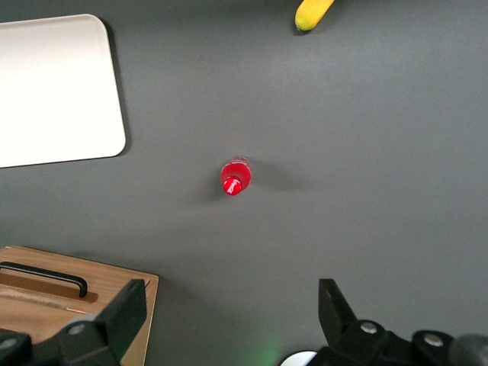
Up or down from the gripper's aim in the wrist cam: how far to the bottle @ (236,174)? Up: 2.7 cm
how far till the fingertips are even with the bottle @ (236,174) ~31.4 cm
